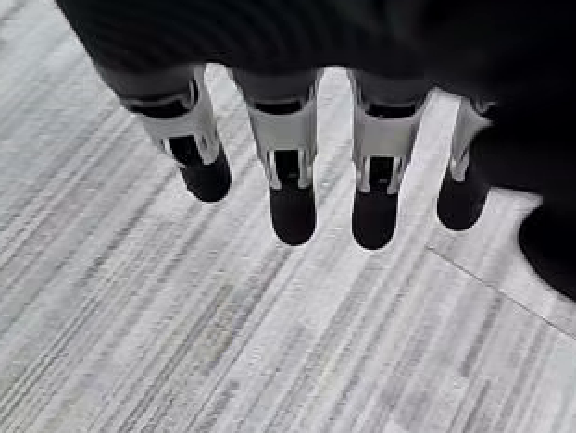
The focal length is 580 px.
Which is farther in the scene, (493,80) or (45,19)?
(45,19)

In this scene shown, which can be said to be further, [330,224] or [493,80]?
[330,224]

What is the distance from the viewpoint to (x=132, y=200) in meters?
0.663

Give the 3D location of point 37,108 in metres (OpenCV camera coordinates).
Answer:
(-0.267, -0.111, 0.694)

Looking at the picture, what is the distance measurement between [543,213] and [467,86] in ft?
0.066

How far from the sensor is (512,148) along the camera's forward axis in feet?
0.211

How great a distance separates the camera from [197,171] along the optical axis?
0.183 meters

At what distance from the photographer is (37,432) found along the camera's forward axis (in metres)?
0.554

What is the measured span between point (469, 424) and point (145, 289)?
1.262ft

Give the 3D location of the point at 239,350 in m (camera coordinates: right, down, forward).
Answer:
(-0.051, 0.143, 0.609)

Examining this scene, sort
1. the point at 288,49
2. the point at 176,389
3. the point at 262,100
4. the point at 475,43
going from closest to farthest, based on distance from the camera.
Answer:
the point at 475,43 → the point at 288,49 → the point at 262,100 → the point at 176,389

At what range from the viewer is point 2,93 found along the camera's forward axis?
2.283 ft

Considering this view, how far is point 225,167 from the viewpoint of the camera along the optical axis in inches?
7.56

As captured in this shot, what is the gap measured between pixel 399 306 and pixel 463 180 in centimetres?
54.3

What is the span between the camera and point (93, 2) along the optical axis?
78 millimetres

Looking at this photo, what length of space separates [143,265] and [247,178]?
0.155 m

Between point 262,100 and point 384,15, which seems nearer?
point 384,15

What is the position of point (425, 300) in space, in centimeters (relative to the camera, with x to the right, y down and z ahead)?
(16.1, 9.8, 66.2)

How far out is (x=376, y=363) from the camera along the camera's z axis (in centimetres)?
62.2

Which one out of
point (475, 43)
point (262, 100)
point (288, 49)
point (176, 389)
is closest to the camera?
point (475, 43)

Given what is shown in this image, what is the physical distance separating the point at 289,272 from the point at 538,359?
1.033ft

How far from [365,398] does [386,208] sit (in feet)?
1.543

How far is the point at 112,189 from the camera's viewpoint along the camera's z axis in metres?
0.666
